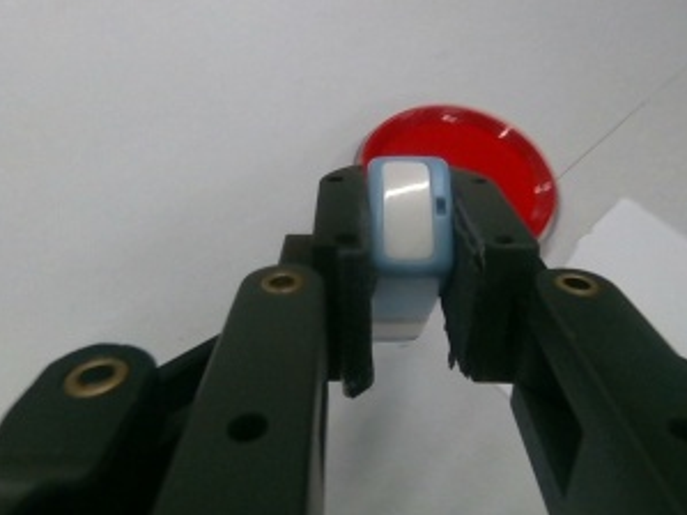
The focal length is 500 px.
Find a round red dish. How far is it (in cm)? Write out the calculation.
Pixel: (446, 132)
Edge pixels: (384, 123), (554, 193)
Span in pixels = √((554 - 384)² + (193 - 123)²) = 184 px
Physical span ≈ 7.0 cm
Distance = focal length · physical span / span in pixels = 500 · 7.0 / 184 = 19.0 cm
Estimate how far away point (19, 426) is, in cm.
5.3
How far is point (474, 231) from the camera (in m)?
0.089
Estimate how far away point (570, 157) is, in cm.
21.9
